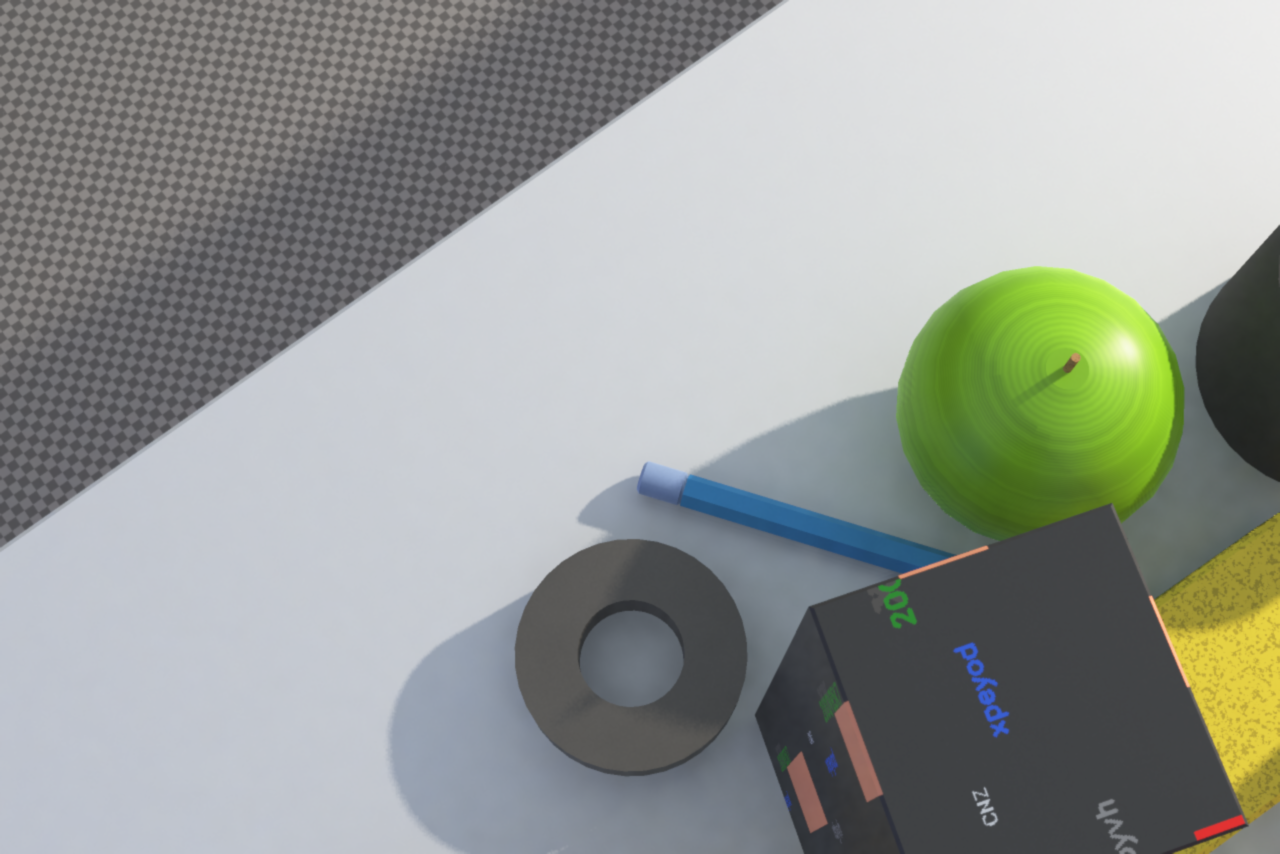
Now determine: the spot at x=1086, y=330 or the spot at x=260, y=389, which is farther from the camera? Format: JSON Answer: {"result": "spot at x=260, y=389"}
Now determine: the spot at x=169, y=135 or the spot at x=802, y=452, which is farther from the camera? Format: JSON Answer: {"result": "spot at x=169, y=135"}
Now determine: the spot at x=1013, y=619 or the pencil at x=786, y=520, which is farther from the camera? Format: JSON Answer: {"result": "pencil at x=786, y=520"}
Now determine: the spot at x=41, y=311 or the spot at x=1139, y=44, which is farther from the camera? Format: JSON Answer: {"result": "spot at x=41, y=311"}
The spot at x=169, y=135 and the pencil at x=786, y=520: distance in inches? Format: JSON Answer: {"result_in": 43.8}
